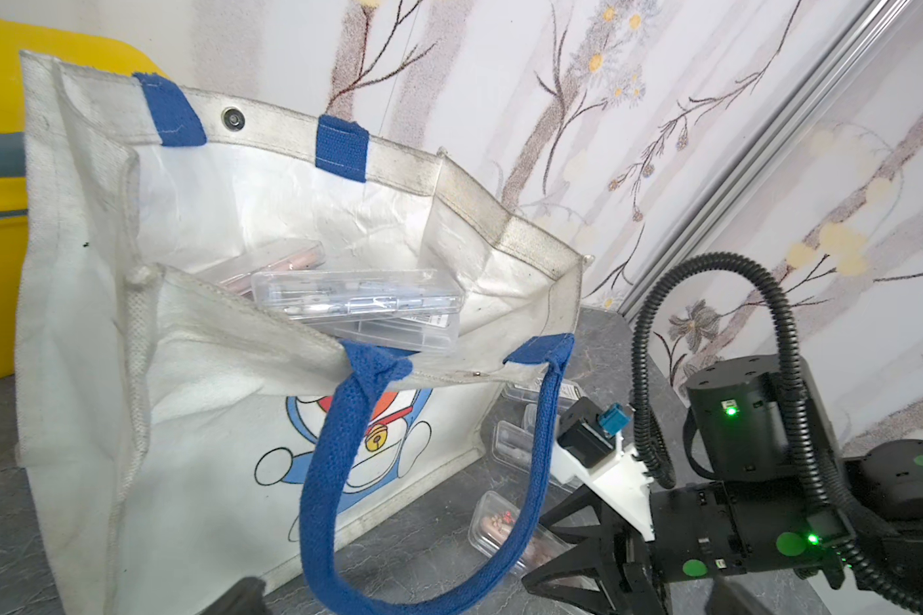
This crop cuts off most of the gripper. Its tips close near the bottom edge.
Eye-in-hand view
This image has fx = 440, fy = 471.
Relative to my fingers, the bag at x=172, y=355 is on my left.
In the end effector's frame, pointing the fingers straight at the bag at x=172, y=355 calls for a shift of 4.0 in to the left and 0.9 in up.
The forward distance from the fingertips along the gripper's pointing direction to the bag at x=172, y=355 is 2.5 in.
